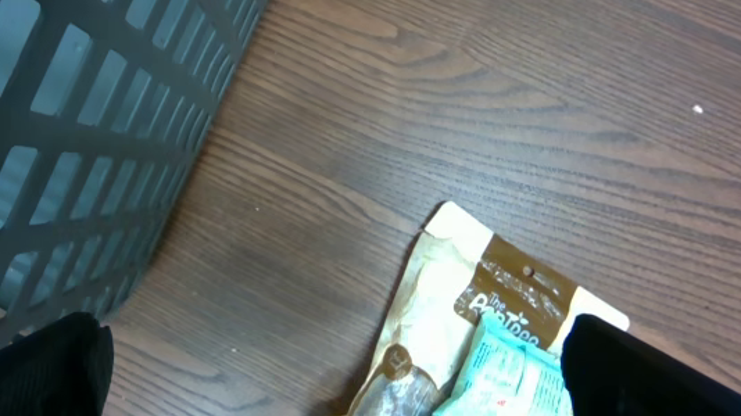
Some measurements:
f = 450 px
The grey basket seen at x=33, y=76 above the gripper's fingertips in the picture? yes
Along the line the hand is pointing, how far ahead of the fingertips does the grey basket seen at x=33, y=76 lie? 5.3 centimetres
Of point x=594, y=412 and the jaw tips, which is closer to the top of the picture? the jaw tips
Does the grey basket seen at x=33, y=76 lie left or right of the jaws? left
